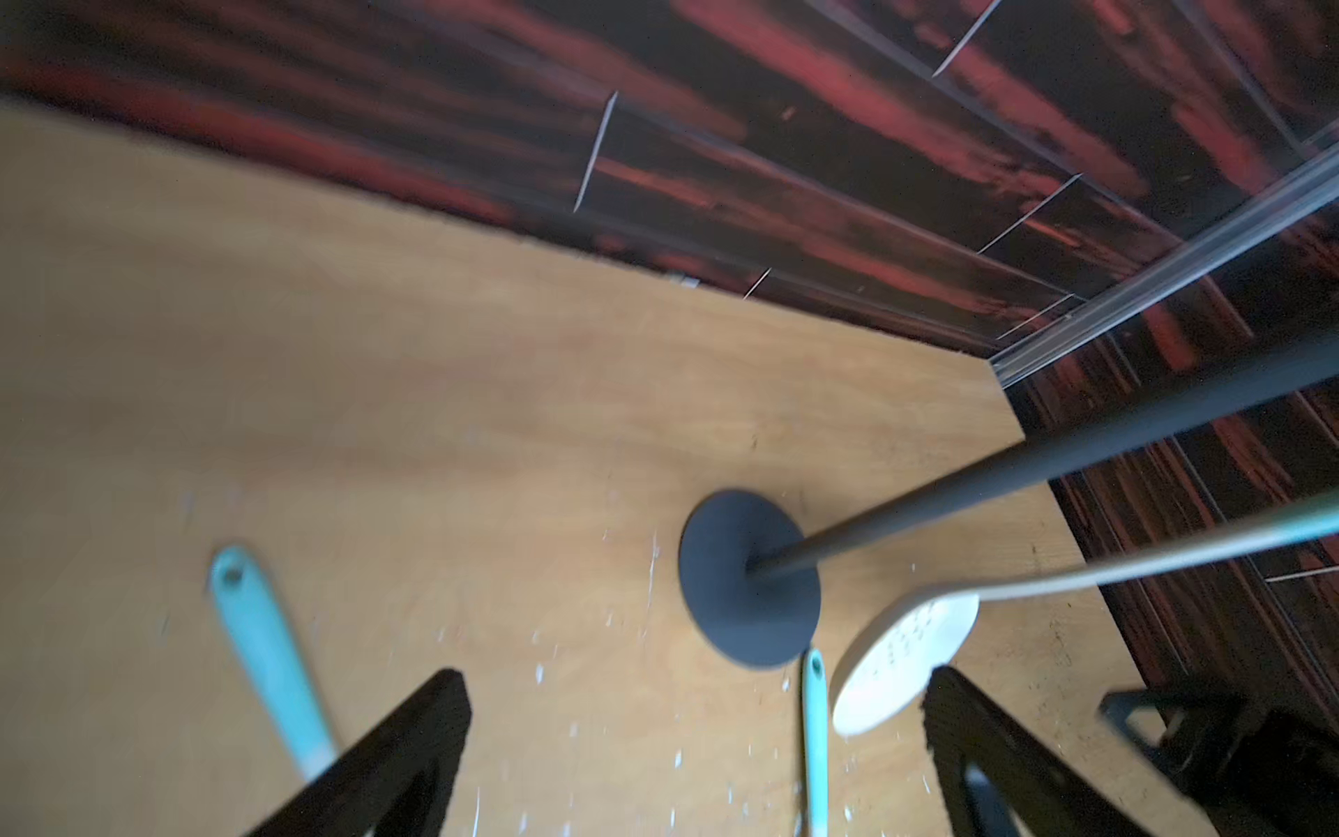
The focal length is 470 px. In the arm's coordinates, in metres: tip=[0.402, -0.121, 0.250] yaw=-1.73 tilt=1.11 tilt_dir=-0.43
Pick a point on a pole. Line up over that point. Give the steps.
Pole: at (1160, 402)
Going straight down, the gripper lands at: (496, 728)
Gap right in the image ≈ 0.171 m
Gap up in the image ≈ 0.090 m
Image right, in the arm's axes = (cos(yaw), sin(yaw)) = (cos(-1.73), sin(-1.73)) = (-0.159, -0.987)
Image up, in the arm's axes = (-sin(yaw), cos(yaw)) = (0.987, -0.159)
Move = gap right × image right + gap up × image up = 0.171 × (-0.159, -0.987) + 0.090 × (0.987, -0.159) = (0.062, -0.183) m
New position = tip + move = (0.402, -0.121) + (0.062, -0.183) = (0.464, -0.304) m
Distance to move = √(0.062² + (-0.183)²) = 0.193 m
Lined up already (within 0.02 m)? 0.193 ≥ 0.02, so no
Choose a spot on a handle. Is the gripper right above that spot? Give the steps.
Handle: at (244, 597)
Going straight down, the gripper lands at: (496, 728)
Gap right in the image ≈ -0.138 m
Gap up in the image ≈ 0.054 m
Image right, in the arm's axes = (cos(yaw), sin(yaw)) = (cos(-1.73), sin(-1.73)) = (-0.159, -0.987)
Image up, in the arm's axes = (-sin(yaw), cos(yaw)) = (0.987, -0.159)
Move = gap right × image right + gap up × image up = -0.138 × (-0.159, -0.987) + 0.054 × (0.987, -0.159) = (0.075, 0.128) m
New position = tip + move = (0.402, -0.121) + (0.075, 0.128) = (0.477, 0.007) m
Distance to move = √(0.075² + 0.128²) = 0.148 m
Lined up (within 0.02 m)? 0.148 ≥ 0.02, so no
